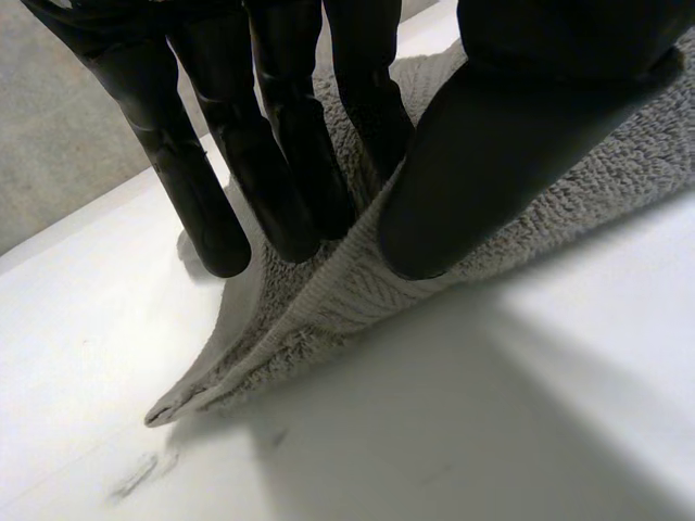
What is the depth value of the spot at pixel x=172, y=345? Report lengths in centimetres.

19.9 cm

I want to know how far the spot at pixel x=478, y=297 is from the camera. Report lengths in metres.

0.139 m

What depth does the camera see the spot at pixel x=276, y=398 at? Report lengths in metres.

0.141 m

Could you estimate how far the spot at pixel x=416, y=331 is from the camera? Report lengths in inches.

5.4 in

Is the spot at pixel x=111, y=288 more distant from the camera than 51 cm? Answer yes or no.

no

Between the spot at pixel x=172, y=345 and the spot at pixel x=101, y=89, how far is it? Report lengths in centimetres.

52.4 cm

